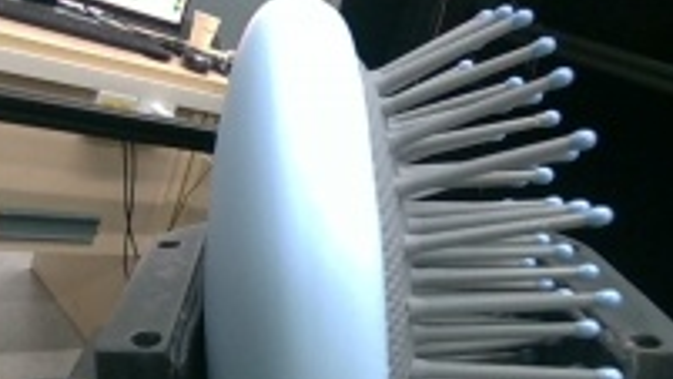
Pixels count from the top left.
Q1. Say whether the grey bristles at pixel <497, 256> is located less than 13 cm from the camera that shot this.
A1. Yes.

Q2. Estimate the distance from the camera to point <493, 259>.
A2. Approximately 9.6 cm.

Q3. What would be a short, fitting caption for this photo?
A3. Close-up of a brush in a gripper

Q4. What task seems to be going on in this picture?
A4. Gripping or holding a hairbrush

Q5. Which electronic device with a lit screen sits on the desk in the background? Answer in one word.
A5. Monitor

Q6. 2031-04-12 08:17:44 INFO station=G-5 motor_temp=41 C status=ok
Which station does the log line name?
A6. G-5

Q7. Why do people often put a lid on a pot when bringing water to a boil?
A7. The lid traps heat, so the water boils sooner.

